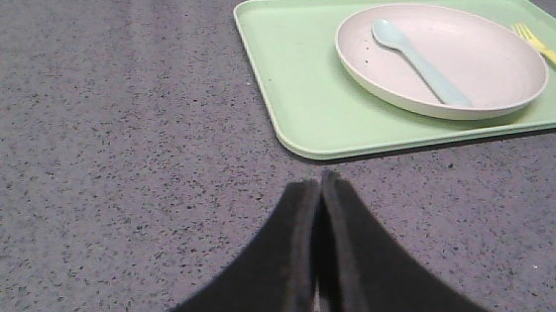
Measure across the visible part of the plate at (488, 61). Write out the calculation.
Physical size ≈ 19.1 cm
Opposite edges: (336, 43), (547, 81)
Size in the image = sqrt((547 - 336)^2 + (81 - 43)^2) = 214 px
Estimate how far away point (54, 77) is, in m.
0.418
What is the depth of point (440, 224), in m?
0.324
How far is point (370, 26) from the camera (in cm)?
52.1
